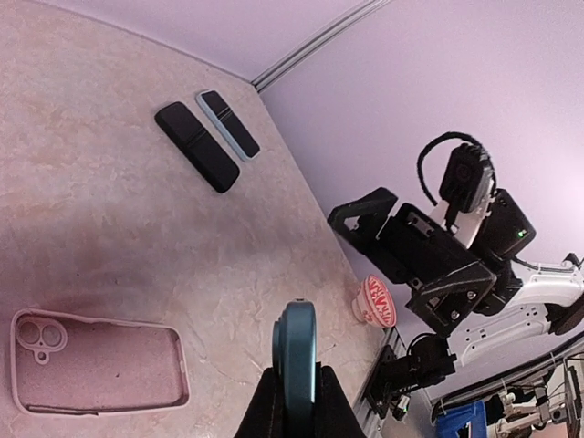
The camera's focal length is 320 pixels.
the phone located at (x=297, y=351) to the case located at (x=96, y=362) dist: 21.1 cm
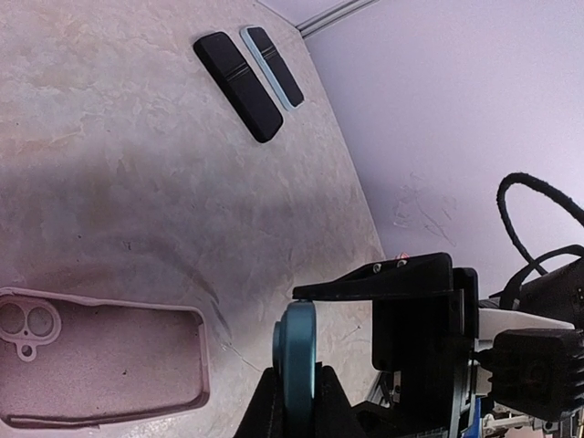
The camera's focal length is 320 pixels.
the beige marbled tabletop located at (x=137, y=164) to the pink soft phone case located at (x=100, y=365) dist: 14.5 cm
